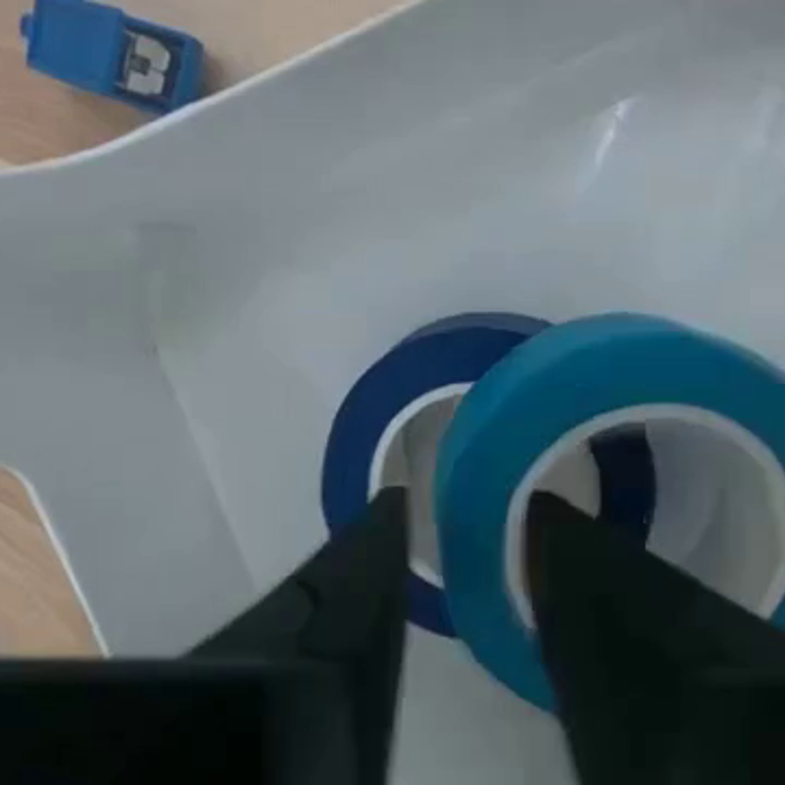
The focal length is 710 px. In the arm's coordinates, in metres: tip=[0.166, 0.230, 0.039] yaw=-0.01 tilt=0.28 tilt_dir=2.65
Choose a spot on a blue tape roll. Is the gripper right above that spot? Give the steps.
Blue tape roll: pixel (616, 360)
Going straight down, the gripper lands at: (472, 517)
Offset right in the image ≈ 0.019 m
Offset up in the image ≈ 0.026 m
Image right, in the arm's axes = (cos(yaw), sin(yaw)) = (cos(-0.01), sin(-0.01)) = (1.000, -0.010)
Image up, in the arm's axes = (-sin(yaw), cos(yaw)) = (0.010, 1.000)
Move = offset right × image right + offset up × image up = 0.019 × (1.000, -0.010) + 0.026 × (0.010, 1.000) = (0.019, 0.026) m
New position = tip + move = (0.166, 0.230) + (0.019, 0.026) = (0.185, 0.256) m
Distance to move = √(0.019² + 0.026²) = 0.032 m
Lined up (within 0.02 m)? 0.032 ≥ 0.02, so no
